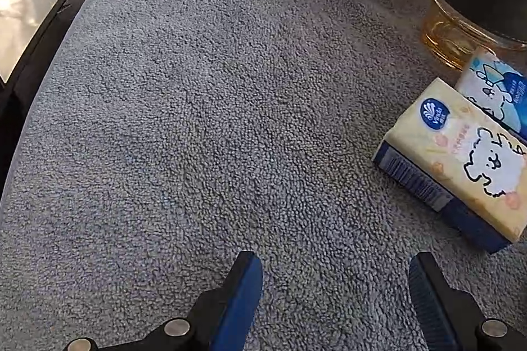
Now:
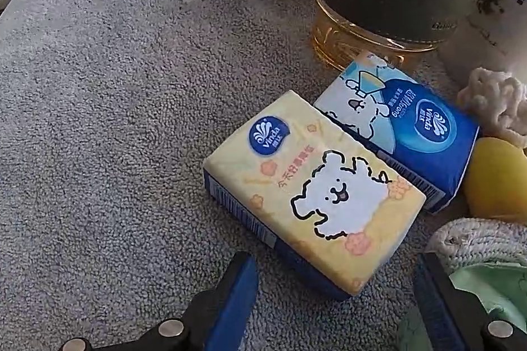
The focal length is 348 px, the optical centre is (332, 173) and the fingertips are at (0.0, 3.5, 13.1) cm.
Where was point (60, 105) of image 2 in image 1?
[196, 84]
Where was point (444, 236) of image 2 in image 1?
out of view
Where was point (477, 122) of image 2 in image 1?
out of view
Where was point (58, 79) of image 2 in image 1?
[184, 60]
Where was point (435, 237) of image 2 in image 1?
out of view
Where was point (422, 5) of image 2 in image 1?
[526, 11]
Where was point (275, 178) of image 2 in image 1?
[448, 149]
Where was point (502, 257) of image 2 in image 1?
out of view
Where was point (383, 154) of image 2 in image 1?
[512, 132]
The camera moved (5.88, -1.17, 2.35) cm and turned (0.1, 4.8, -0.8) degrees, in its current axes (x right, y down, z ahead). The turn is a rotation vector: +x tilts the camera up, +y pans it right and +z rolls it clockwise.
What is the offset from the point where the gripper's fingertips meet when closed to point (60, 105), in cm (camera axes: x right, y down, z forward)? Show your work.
In image 1: (196, 84)
Lens distortion: too large to triangulate
Depth by eye ≈ 14.0 cm
Right of the camera ≈ -14.4 cm
Down from the camera ≈ -3.6 cm
Offset = (right, down, depth) - fingertips = (-14.4, -3.6, 14.0) - (0.0, 3.5, 13.1) = (-14.4, -7.1, 0.9) cm
Between the fingers? no
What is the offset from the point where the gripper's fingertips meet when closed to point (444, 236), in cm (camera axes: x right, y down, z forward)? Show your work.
In image 1: out of view, so can't triangulate
Depth by eye ≈ 13.7 cm
Right of the camera ≈ 4.6 cm
Down from the camera ≈ 2.6 cm
Offset = (right, down, depth) - fingertips = (4.6, 2.6, 13.7) - (0.0, 3.5, 13.1) = (4.6, -0.9, 0.6) cm
Between the fingers? maybe
